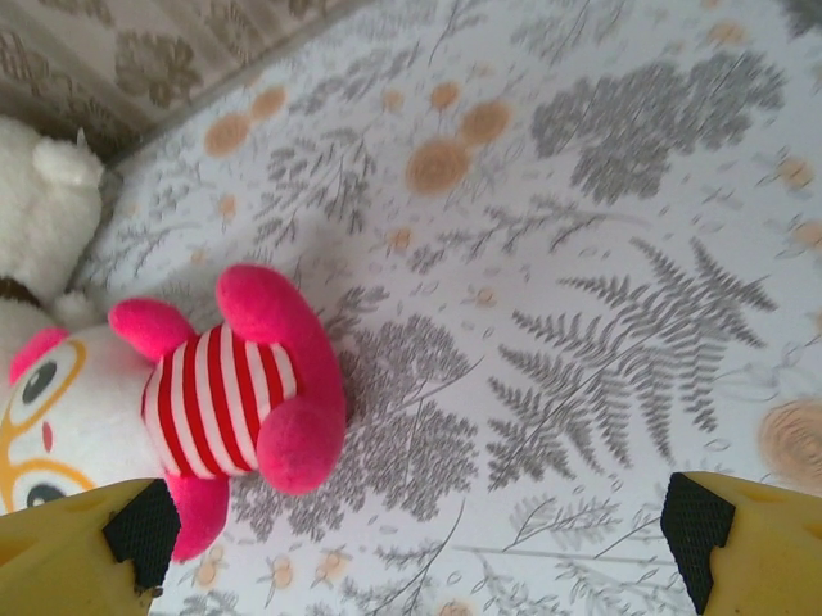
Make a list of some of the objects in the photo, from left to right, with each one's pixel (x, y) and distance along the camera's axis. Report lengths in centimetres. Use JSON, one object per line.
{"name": "white teddy bear", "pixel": [50, 200], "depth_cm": 32.6}
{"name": "pink striped plush toy", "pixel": [143, 393], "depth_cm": 23.7}

